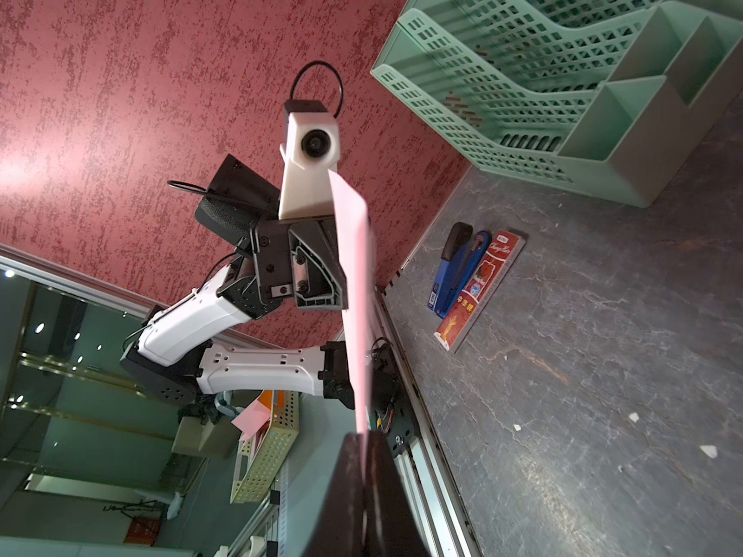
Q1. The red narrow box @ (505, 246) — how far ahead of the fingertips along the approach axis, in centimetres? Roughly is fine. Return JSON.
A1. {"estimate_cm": 38}

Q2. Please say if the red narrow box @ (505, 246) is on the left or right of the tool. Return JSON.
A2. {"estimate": "right"}

